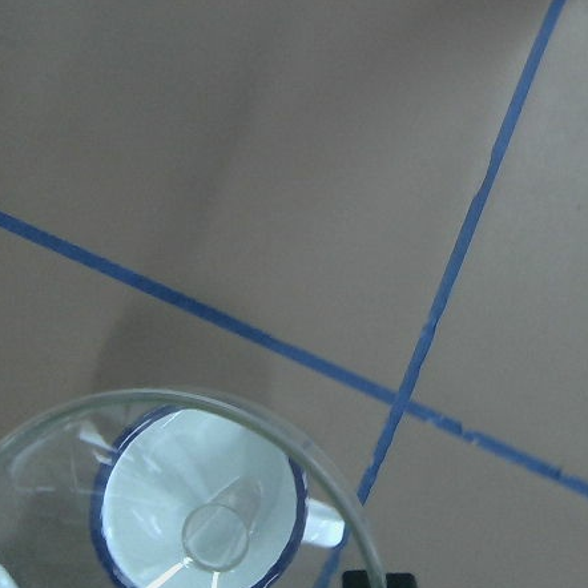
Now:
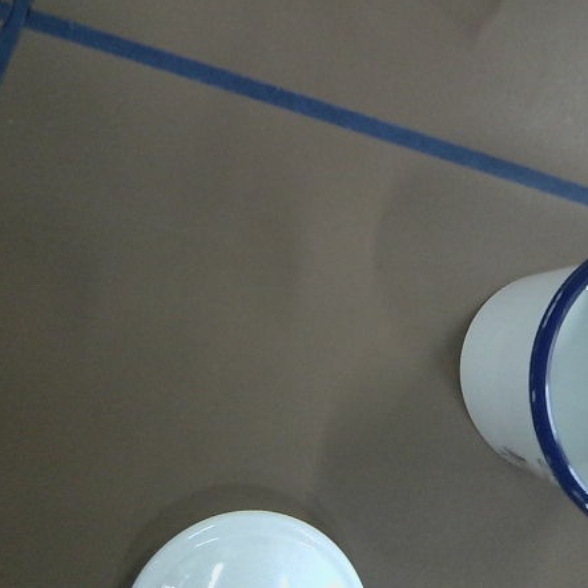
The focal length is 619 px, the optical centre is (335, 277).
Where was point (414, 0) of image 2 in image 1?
[147, 223]
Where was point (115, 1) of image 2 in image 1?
out of view
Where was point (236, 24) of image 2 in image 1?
[12, 215]
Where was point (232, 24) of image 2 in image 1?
[9, 214]
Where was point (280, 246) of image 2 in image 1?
out of view
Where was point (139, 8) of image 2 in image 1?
out of view
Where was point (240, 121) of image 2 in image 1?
out of view
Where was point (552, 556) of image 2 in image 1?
out of view
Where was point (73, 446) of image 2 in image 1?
out of view
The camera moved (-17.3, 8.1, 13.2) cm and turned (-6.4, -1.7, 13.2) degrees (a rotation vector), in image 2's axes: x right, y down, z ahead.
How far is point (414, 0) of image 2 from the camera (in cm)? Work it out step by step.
In image 1: (147, 223)
Lens distortion: small
With the camera's turn undone = (147, 223) rotated by (6.4, 1.7, -13.2) degrees = (149, 197)
Shift in x = 149 − 414 = -265 px
Pixels from centre = 149 − 335 = -186 px
Depth = (focal length × move right − pixels from centre × move ahead) / shift = (619 × (-17.3) − (-186) × 13.2) / (-265) = (-10708.7 − (-2455.2)) / (-265) = -8253.5 / (-265) = 31.1 cm
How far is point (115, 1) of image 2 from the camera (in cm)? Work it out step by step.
In image 1: out of view, so can't triangulate
Depth by eye ≈ 29.0 cm
